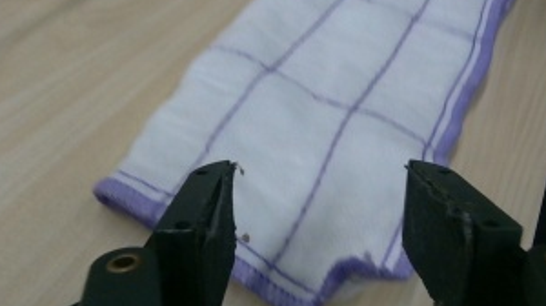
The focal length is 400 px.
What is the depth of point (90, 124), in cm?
18.0
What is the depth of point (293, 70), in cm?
21.3
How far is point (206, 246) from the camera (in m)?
0.07
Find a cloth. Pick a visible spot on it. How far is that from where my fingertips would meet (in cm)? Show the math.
Where the fingertips would meet: at (323, 188), depth ≈ 11.4 cm
Cloth: at (324, 93), depth ≈ 20.5 cm
Ahead = object depth − fingertip depth = 20.5 − 11.4 = 9.1 cm
Right of the fingertips ≈ 0.9 cm
Down from the fingertips ≈ -4.3 cm
Distance = √(ahead² + right² + down²) = √(9.1² + 0.9² + (-4.3)²) = 10.1 cm
